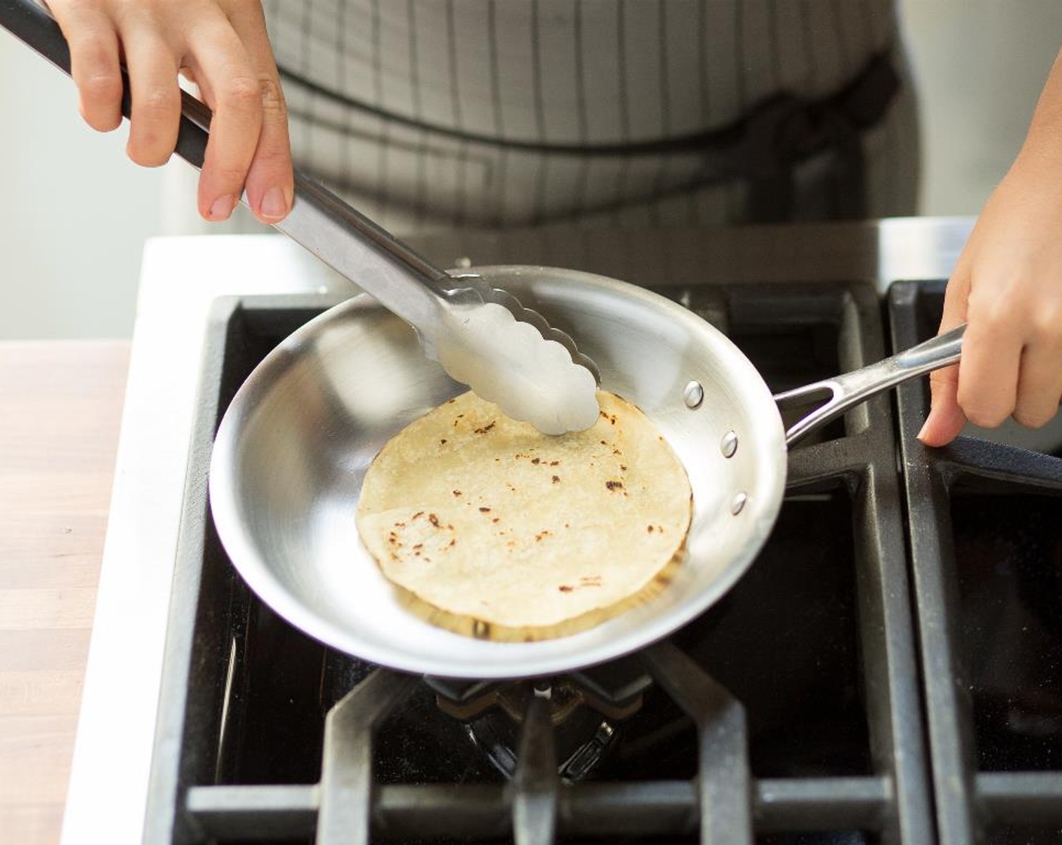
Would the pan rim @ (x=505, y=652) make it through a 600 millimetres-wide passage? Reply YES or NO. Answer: YES.
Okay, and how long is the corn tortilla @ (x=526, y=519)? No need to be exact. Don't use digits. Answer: One hundred forty-nine millimetres.
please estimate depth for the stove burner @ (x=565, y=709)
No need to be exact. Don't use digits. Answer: Eight hundred thirty millimetres.
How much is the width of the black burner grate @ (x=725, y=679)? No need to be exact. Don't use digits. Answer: Three hundred thirty-one millimetres.
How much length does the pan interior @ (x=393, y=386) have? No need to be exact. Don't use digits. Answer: Two hundred sixty millimetres.
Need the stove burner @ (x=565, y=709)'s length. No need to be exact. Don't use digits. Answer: Eighty-seven millimetres.
